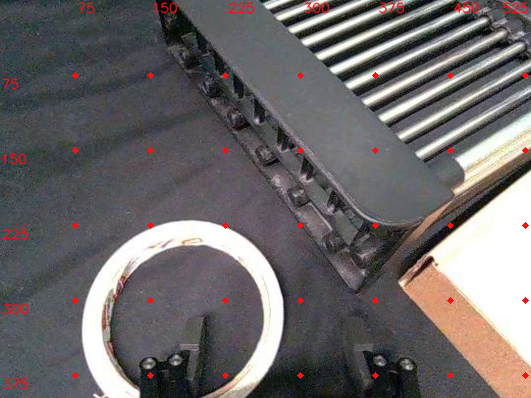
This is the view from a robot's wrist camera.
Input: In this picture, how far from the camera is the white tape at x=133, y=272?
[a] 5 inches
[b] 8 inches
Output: [b]
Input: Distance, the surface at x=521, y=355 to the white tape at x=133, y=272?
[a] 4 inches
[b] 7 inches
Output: [b]
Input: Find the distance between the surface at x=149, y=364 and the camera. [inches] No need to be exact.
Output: 6 inches
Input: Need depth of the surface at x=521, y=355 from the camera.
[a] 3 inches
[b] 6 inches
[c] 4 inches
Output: [b]
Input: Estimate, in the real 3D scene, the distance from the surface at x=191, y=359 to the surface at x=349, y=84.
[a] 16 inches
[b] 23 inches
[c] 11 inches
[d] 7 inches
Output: [d]
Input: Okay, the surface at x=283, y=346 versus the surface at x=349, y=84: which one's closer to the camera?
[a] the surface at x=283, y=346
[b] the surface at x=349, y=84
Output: [a]
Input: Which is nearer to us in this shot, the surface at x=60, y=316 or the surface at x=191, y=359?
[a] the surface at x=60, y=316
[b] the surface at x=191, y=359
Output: [b]
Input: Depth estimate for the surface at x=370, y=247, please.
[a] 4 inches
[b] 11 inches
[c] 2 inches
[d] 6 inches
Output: [d]
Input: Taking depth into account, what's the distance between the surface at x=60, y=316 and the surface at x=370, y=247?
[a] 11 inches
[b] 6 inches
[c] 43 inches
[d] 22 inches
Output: [b]
